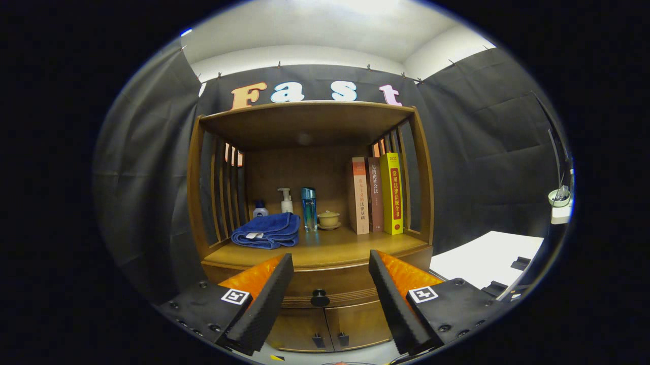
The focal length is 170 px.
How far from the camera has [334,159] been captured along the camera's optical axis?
715 millimetres

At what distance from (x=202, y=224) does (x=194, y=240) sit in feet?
0.172

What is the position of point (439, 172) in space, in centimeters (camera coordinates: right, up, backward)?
(86.8, 15.1, -111.1)

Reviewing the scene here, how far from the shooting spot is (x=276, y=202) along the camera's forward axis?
67.6 centimetres

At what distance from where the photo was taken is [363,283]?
1.028ft

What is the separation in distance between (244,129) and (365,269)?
0.534 m

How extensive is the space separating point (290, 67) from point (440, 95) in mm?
1493

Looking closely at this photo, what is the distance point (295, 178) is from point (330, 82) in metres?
1.063

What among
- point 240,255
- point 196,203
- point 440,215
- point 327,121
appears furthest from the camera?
point 440,215

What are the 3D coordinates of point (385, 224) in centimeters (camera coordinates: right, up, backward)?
(18.5, -13.6, -52.2)

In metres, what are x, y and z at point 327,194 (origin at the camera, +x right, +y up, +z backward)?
(-0.010, -0.025, -0.705)

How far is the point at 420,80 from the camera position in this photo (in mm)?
1288

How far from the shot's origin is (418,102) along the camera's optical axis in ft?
4.042

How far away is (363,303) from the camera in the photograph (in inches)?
11.61

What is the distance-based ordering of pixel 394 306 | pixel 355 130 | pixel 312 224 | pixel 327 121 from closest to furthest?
pixel 394 306, pixel 327 121, pixel 355 130, pixel 312 224

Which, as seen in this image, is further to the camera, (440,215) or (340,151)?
(440,215)

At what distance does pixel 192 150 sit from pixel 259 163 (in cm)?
38.6

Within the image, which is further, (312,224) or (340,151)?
(340,151)

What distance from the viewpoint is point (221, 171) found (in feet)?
1.456

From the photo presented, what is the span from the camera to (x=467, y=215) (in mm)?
1088

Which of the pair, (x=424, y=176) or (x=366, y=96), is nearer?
(x=424, y=176)

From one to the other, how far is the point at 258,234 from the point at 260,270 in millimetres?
352

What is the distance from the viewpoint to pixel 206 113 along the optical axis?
896 millimetres
